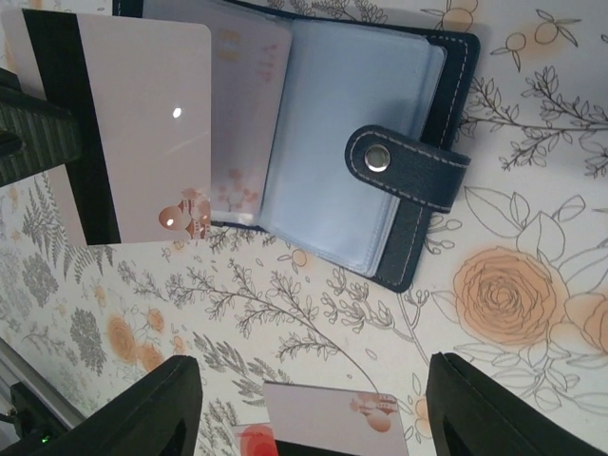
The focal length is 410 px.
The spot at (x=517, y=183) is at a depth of 14 centimeters.
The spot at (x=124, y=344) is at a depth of 33 centimeters.
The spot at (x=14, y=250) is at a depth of 42 centimeters.
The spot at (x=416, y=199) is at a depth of 15 centimeters.
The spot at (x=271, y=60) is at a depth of 17 centimeters.
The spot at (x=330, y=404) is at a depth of 21 centimeters.
